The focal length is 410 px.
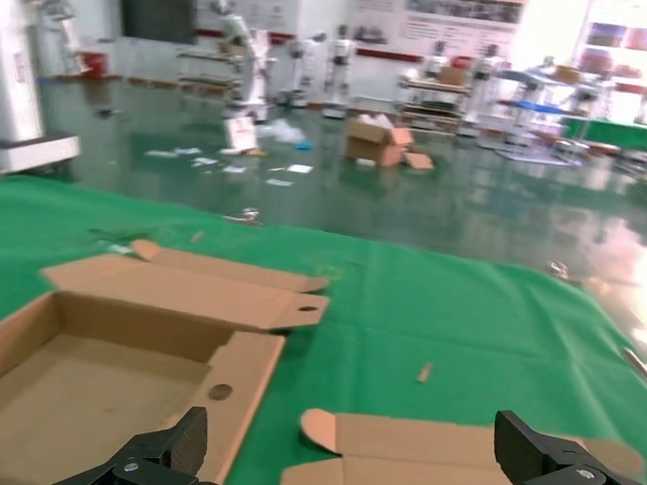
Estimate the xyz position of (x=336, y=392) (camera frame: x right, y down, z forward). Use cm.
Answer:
(1.3, 15.4, 41.2)

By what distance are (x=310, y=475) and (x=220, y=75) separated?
6.279 metres

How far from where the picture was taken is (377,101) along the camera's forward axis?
18.954 ft

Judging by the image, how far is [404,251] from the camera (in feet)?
2.416

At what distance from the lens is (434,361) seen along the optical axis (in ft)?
1.559

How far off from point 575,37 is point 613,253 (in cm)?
360.0

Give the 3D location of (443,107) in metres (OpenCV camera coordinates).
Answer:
(1.593, -1.793, 5.348)

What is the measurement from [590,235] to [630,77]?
306.0 centimetres

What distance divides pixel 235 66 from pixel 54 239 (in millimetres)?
5360

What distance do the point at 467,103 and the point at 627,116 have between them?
1962 millimetres

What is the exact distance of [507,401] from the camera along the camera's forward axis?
431mm

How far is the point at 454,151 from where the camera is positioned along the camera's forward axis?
4.971 m

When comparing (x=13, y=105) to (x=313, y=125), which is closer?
(x=13, y=105)

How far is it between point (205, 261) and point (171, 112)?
5073 millimetres

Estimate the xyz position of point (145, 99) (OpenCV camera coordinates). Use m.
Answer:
(-2.442, -1.969, 5.547)

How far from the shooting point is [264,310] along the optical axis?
0.470 m

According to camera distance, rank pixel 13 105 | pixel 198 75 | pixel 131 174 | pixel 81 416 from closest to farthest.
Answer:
1. pixel 81 416
2. pixel 13 105
3. pixel 131 174
4. pixel 198 75

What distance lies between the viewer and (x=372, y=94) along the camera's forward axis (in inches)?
227.31

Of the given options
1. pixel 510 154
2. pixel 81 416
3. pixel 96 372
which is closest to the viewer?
pixel 81 416

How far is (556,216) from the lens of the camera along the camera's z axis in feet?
11.334

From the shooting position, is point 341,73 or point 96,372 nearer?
point 96,372

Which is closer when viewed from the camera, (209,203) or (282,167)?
(209,203)

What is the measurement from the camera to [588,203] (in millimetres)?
3841
